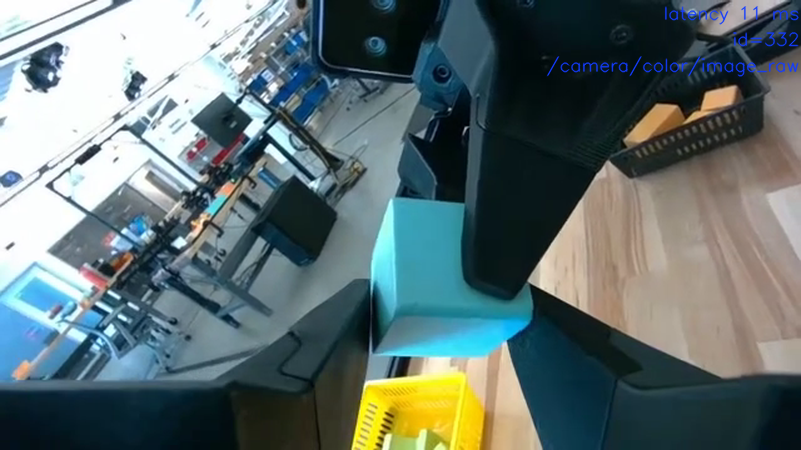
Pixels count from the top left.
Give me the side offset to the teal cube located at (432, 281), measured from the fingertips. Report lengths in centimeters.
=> 0.4 left
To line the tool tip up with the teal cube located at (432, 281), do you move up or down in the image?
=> up
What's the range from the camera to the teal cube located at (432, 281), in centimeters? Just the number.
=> 8.2
